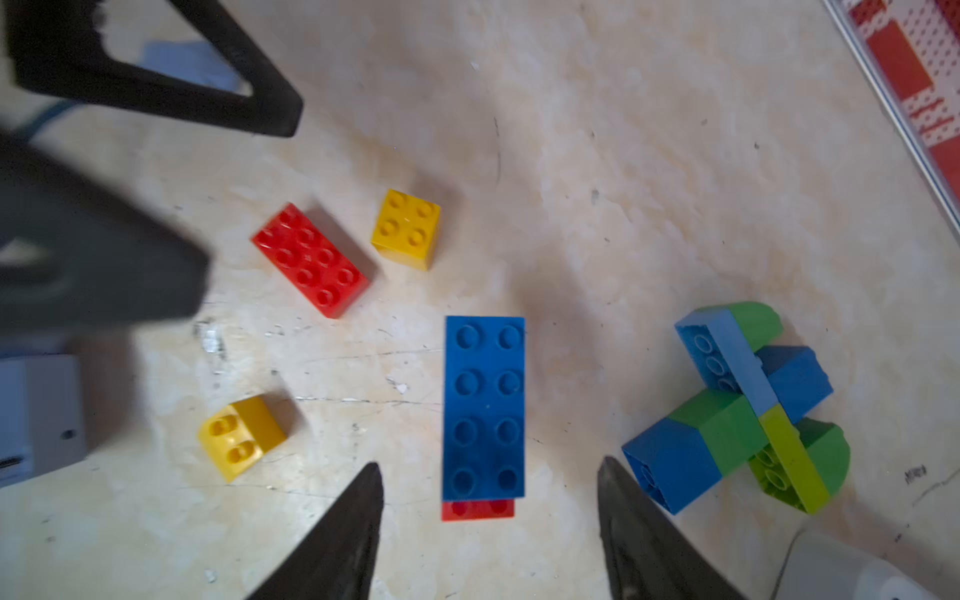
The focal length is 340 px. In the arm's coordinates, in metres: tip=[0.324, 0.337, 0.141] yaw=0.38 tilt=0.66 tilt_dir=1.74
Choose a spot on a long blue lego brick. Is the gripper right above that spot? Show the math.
Long blue lego brick: at (484, 405)
Where the gripper would land: (473, 457)
Gap right in the picture ~ 0.004 m
Gap up in the picture ~ 0.018 m
Picture right, in the arm's axes = (cos(yaw), sin(yaw)) = (cos(0.38), sin(0.38)) = (0.929, 0.371)
Picture up, in the arm's axes = (-sin(yaw), cos(yaw)) = (-0.371, 0.929)
Move = gap right * picture right + gap up * picture up = 0.004 * (0.929, 0.371) + 0.018 * (-0.371, 0.929) = (-0.003, 0.018) m
Target = tip + move = (0.324, 0.337) + (-0.003, 0.018) = (0.321, 0.355) m
Distance to move = sqrt((-0.003)**2 + 0.018**2) = 0.018 m
Lined up (within 0.02 m)? 0.018 < 0.02, so yes
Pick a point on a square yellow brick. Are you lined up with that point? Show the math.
Square yellow brick: at (407, 227)
Where the gripper would land: (473, 457)
Gap right in the picture ~ -0.031 m
Gap up in the picture ~ 0.102 m
Picture right, in the arm's axes = (cos(yaw), sin(yaw)) = (cos(0.38), sin(0.38)) = (0.929, 0.371)
Picture up, in the arm's axes = (-sin(yaw), cos(yaw)) = (-0.371, 0.929)
Move = gap right * picture right + gap up * picture up = -0.031 * (0.929, 0.371) + 0.102 * (-0.371, 0.929) = (-0.067, 0.083) m
Target = tip + move = (0.324, 0.337) + (-0.067, 0.083) = (0.257, 0.420) m
Distance to move = sqrt((-0.067)**2 + 0.083**2) = 0.107 m
Lined up (within 0.02 m)? 0.107 >= 0.02, so no
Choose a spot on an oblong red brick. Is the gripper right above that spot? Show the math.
Oblong red brick: at (310, 259)
Where the gripper would land: (473, 457)
Gap right in the picture ~ -0.090 m
Gap up in the picture ~ 0.088 m
Picture right, in the arm's axes = (cos(yaw), sin(yaw)) = (cos(0.38), sin(0.38)) = (0.929, 0.371)
Picture up, in the arm's axes = (-sin(yaw), cos(yaw)) = (-0.371, 0.929)
Move = gap right * picture right + gap up * picture up = -0.090 * (0.929, 0.371) + 0.088 * (-0.371, 0.929) = (-0.116, 0.048) m
Target = tip + move = (0.324, 0.337) + (-0.116, 0.048) = (0.208, 0.385) m
Distance to move = sqrt((-0.116)**2 + 0.048**2) = 0.126 m
Lined up (within 0.02 m)? 0.126 >= 0.02, so no
